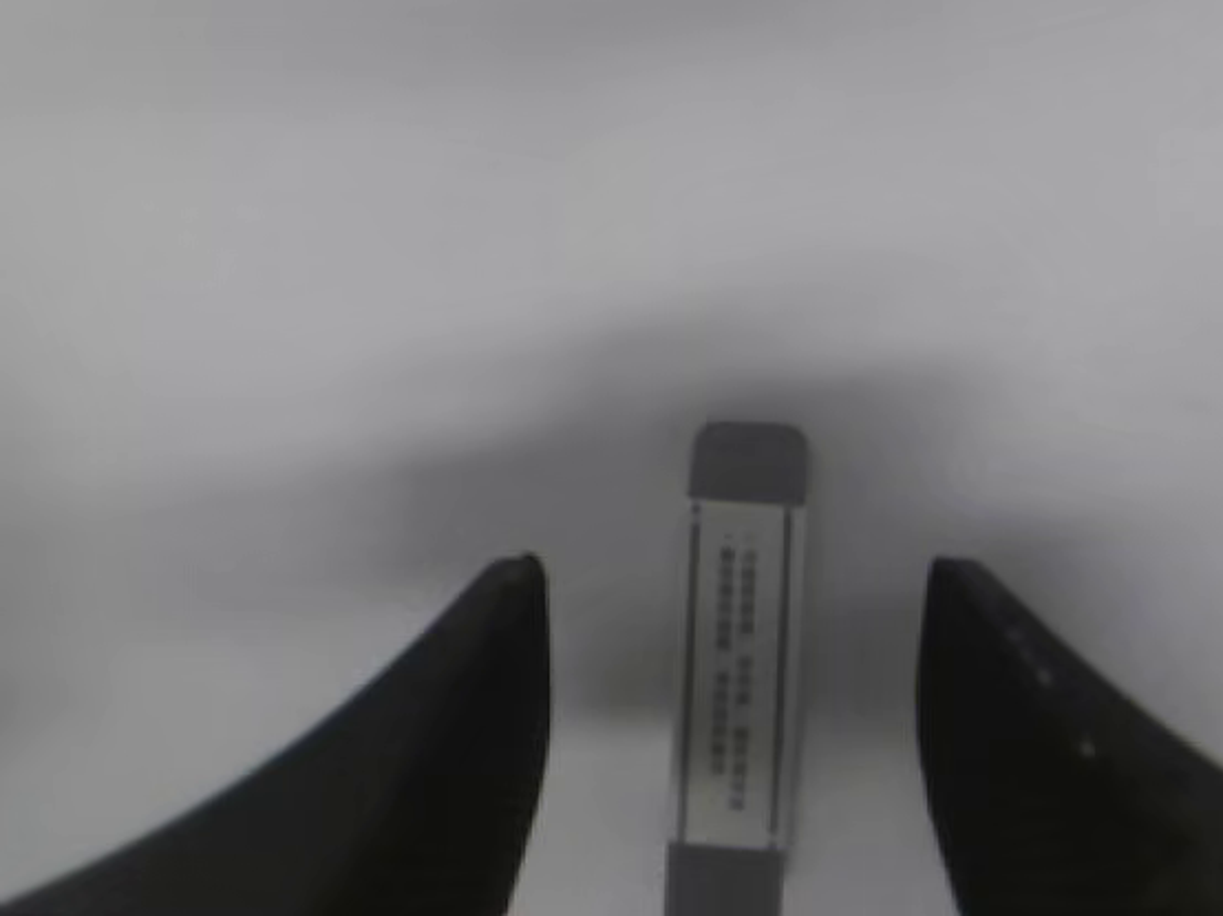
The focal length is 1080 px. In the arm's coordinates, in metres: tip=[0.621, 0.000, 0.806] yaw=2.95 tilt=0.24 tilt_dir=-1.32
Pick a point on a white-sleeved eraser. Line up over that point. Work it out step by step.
White-sleeved eraser: at (745, 683)
Going straight down, the gripper lands at: (744, 602)
Offset right in the image ≈ 0.000 m
Offset up in the image ≈ -0.010 m
Image right, in the arm's axes = (cos(yaw), sin(yaw)) = (cos(2.95), sin(2.95)) = (-0.982, 0.190)
Image up, in the arm's axes = (-sin(yaw), cos(yaw)) = (-0.190, -0.982)
Move = offset right * image right + offset up * image up = 0.000 * (-0.982, 0.190) + (-0.010) * (-0.190, -0.982) = (0.002, 0.010) m
Goal = tip + move = (0.621, 0.000) + (0.002, 0.010) = (0.623, 0.010) m
Length of the move = sqrt(0.002^2 + 0.010^2) = 0.010 m
Lined up to begin with (within 0.02 m)? 0.010 < 0.02, so yes
